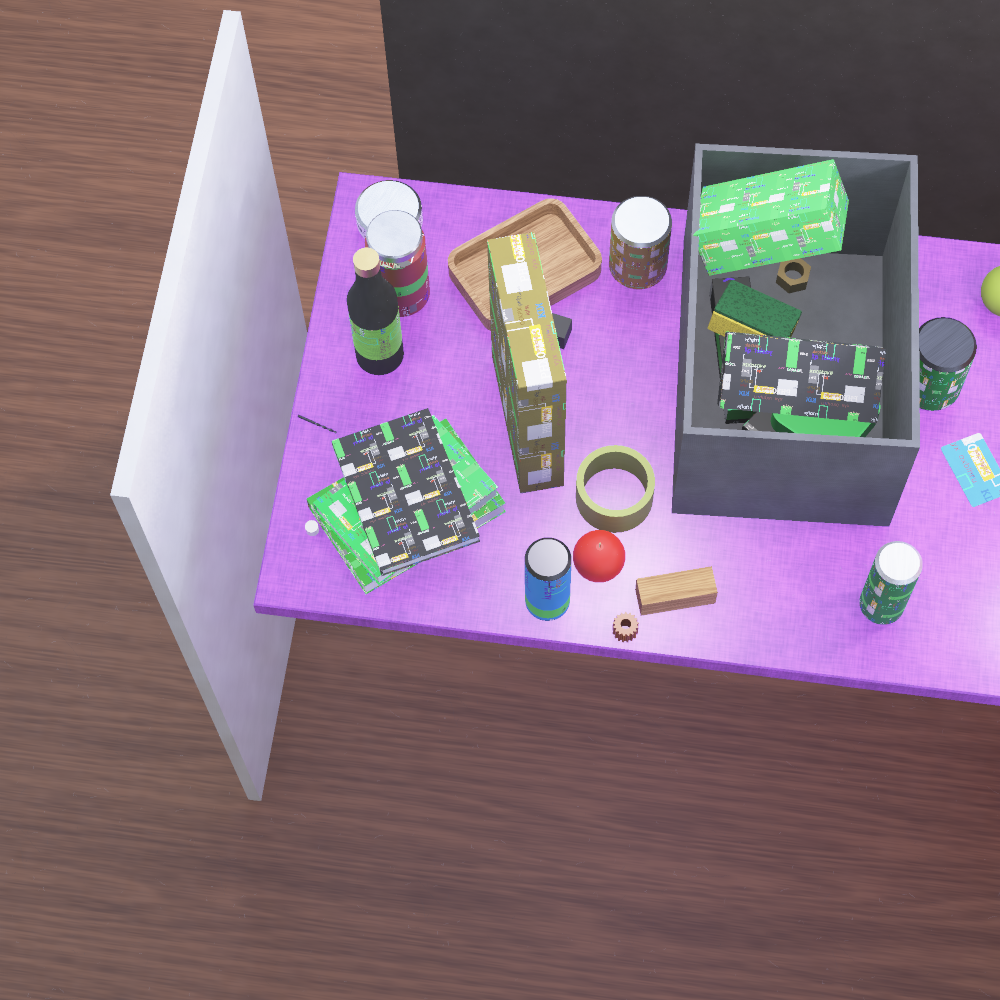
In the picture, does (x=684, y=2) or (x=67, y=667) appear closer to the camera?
(x=684, y=2)

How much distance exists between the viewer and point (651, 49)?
296.9 cm

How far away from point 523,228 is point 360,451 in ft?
1.31

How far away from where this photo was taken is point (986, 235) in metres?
3.29

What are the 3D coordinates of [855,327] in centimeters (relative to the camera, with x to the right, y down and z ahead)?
(44.3, -21.5, 261.5)

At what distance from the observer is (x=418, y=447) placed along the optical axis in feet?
8.16

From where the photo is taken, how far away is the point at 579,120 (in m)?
3.15

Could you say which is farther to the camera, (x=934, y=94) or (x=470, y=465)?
(x=934, y=94)

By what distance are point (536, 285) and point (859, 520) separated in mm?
497

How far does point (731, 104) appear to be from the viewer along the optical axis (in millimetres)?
3063

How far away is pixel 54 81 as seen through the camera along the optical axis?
381.5cm

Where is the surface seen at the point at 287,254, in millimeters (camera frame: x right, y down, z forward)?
(-297, -343, 2934)

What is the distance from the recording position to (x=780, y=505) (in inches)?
97.46

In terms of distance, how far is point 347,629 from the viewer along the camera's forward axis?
3.37 m

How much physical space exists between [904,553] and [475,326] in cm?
62.3

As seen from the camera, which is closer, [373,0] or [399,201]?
[399,201]

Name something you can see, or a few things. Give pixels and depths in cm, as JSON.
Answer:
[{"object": "box", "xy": [527, 362], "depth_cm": 229.0}]

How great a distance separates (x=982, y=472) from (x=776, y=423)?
0.907ft
